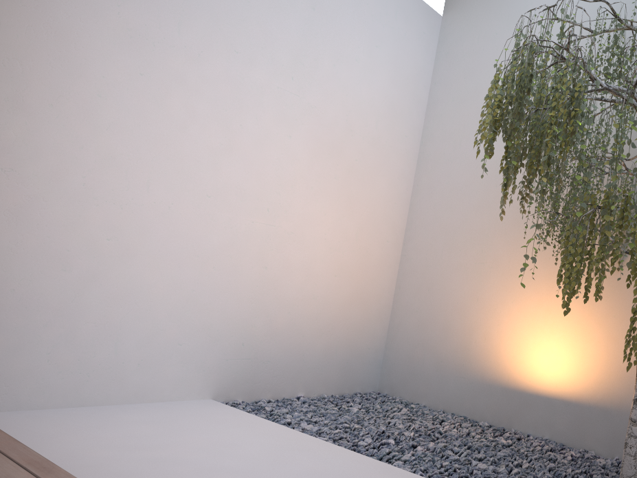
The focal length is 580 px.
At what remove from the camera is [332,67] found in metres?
4.30

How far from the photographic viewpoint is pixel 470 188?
175 inches

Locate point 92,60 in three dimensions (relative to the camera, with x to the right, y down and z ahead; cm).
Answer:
(-106, -86, 335)

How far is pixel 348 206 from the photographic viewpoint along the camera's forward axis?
447cm

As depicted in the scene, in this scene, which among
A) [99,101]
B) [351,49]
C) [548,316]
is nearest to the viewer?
[99,101]

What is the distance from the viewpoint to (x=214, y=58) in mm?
3747

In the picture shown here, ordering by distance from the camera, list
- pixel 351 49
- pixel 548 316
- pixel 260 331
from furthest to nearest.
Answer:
pixel 351 49, pixel 260 331, pixel 548 316

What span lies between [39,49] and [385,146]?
228 cm

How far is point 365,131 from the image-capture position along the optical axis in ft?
14.9

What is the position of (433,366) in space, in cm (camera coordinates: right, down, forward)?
(88, 99, 441)

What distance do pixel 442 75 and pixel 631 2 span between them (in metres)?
1.63

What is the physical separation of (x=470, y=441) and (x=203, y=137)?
2403mm

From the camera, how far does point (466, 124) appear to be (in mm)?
4602

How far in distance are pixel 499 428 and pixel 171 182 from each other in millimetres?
2619

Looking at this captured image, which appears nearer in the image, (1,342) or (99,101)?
(1,342)

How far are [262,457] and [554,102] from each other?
2.00m

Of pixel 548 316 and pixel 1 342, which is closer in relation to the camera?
pixel 1 342

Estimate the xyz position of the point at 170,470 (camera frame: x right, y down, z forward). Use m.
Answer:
(-0.54, 0.91, 2.48)

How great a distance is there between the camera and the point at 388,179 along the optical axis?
472 centimetres

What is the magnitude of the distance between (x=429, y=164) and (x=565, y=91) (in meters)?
2.55

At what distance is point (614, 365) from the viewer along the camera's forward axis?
3.31 meters

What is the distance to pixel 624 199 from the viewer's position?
86.2 inches

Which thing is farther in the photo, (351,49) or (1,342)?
(351,49)
